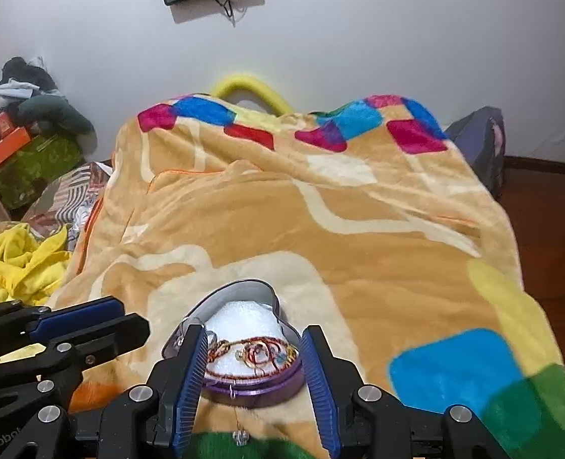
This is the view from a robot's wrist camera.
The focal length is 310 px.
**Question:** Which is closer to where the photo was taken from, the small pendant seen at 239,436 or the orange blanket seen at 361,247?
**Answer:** The small pendant is closer.

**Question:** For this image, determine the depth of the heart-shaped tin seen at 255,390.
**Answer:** 0.174 metres from the camera.

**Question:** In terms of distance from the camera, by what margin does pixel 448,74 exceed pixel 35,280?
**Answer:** Just about 0.713 metres.

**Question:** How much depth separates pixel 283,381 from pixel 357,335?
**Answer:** Just about 0.041 metres.

